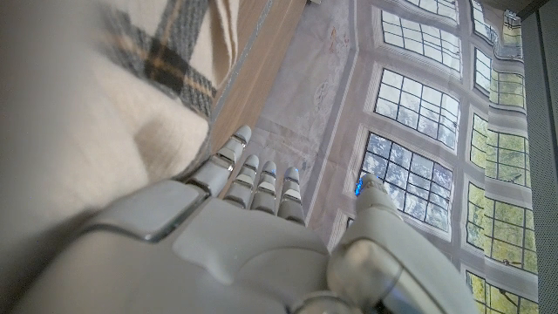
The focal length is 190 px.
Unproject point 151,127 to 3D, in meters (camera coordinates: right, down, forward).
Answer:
(-0.050, -0.013, 0.074)

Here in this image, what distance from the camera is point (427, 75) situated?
637 mm

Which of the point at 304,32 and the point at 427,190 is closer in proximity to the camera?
the point at 427,190

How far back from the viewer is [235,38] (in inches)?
6.25

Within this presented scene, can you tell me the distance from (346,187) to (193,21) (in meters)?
0.456

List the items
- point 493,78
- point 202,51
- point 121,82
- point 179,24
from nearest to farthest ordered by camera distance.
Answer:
point 121,82 → point 179,24 → point 202,51 → point 493,78

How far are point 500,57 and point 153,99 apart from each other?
1168mm

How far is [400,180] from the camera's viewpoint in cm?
52.1

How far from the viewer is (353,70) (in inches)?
24.03

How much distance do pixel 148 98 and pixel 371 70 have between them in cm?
68.8

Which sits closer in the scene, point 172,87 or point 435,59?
point 172,87

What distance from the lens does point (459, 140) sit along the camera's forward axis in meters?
0.595

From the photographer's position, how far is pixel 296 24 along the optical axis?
610 millimetres

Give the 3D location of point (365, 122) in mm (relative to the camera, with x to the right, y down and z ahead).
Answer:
(238, -109, 553)

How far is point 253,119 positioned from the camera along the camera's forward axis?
45.7 centimetres

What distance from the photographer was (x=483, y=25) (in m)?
0.757

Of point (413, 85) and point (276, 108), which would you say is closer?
point (276, 108)

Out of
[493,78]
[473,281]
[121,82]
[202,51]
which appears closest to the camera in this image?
[121,82]

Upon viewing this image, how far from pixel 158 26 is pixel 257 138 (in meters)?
0.413

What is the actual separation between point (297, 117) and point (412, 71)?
0.423 meters

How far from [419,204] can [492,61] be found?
0.659 meters

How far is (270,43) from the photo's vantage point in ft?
1.226

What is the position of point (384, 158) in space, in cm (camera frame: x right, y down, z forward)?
(28.0, -1.4, 53.0)
